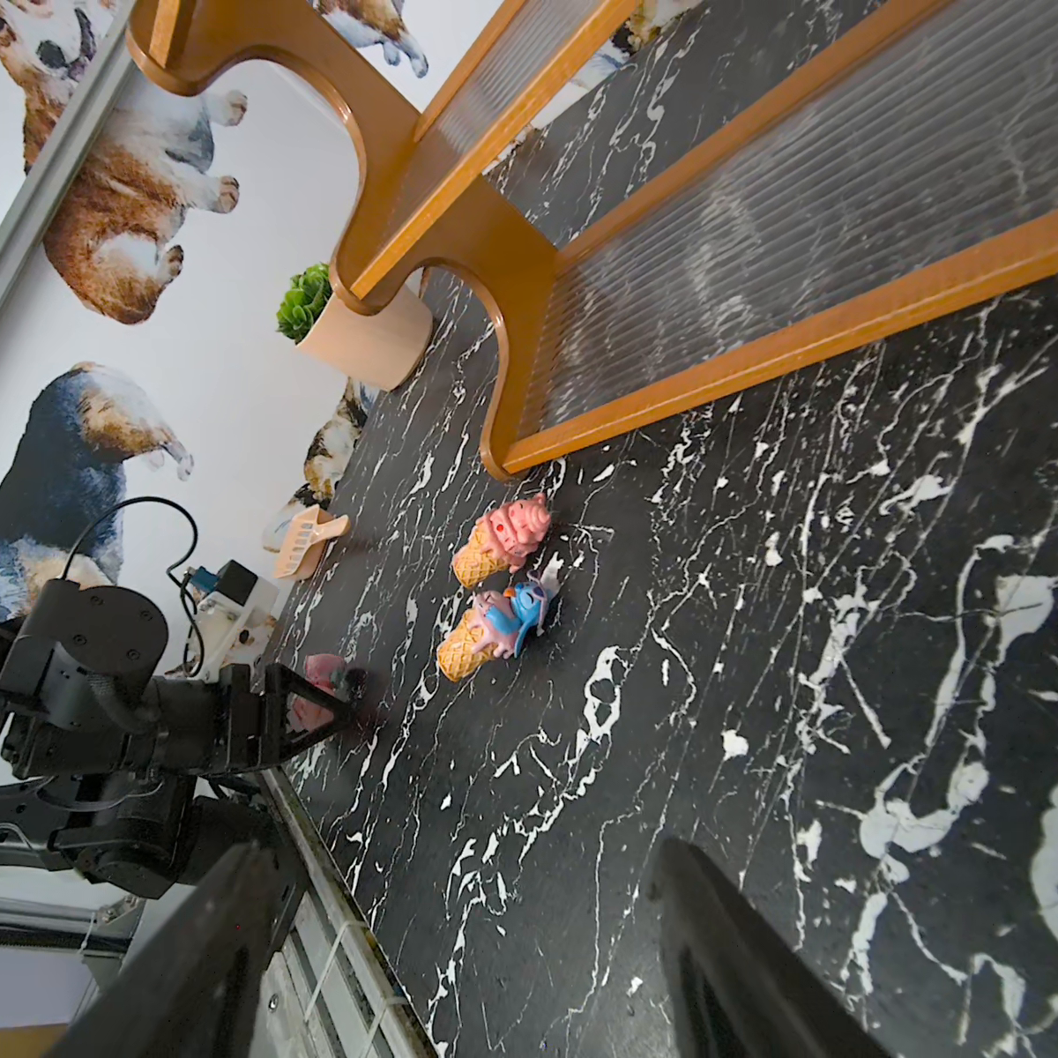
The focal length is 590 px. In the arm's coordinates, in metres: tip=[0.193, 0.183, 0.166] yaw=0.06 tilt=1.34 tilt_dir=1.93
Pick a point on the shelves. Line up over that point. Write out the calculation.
Shelves: at (925, 283)
Going straight down, the gripper lands at: (892, 979)
Offset right in the image ~ 0.106 m
Offset up in the image ~ 0.185 m
Image right, in the arm's axes = (cos(yaw), sin(yaw)) = (cos(0.06), sin(0.06)) = (0.998, 0.060)
Image up, in the arm's axes = (-sin(yaw), cos(yaw)) = (-0.060, 0.998)
Move = offset right * image right + offset up * image up = 0.106 * (0.998, 0.060) + 0.185 * (-0.060, 0.998) = (0.095, 0.191) m
Goal = tip + move = (0.193, 0.183) + (0.095, 0.191) = (0.288, 0.374) m
Distance to move = sqrt(0.095**2 + 0.191**2) = 0.213 m
Lined up before the move (within 0.02 m)? 0.213 >= 0.02, so no
